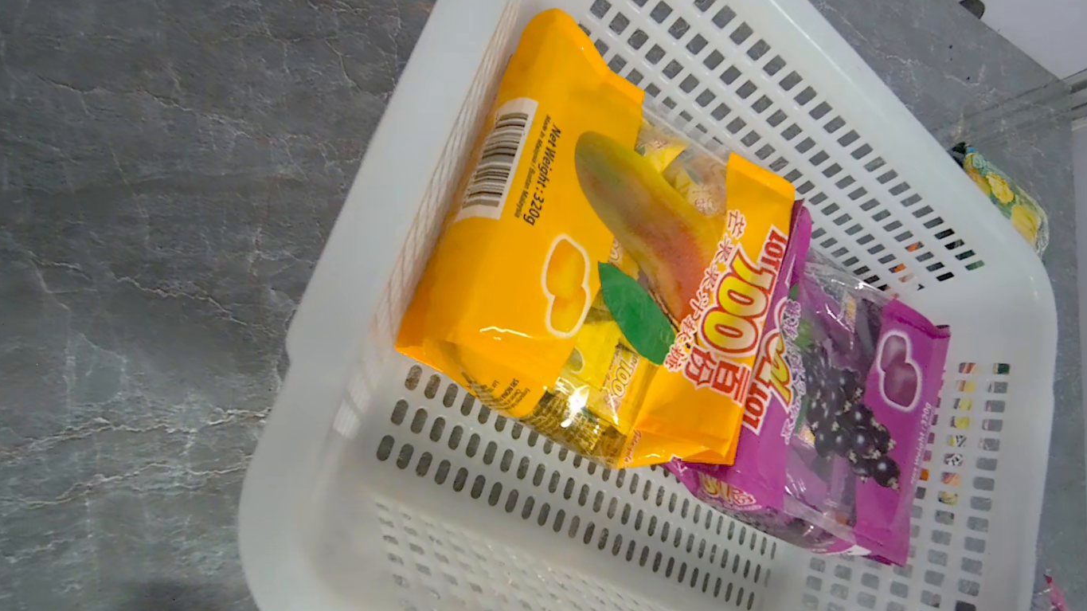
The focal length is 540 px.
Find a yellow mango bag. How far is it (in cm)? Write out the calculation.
Position in the image: (557, 260)
Edges: (548, 435), (673, 133)
Size in pixels = sqrt((673 - 548)**2 + (435 - 133)**2) = 327 px
True size ~ 13.5 cm
Depth = focal length * true size / size in pixels = 540 * 13.5 / 327 = 22.3 cm
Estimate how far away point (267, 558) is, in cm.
12.7
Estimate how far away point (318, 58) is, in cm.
23.9
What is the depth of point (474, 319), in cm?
18.8
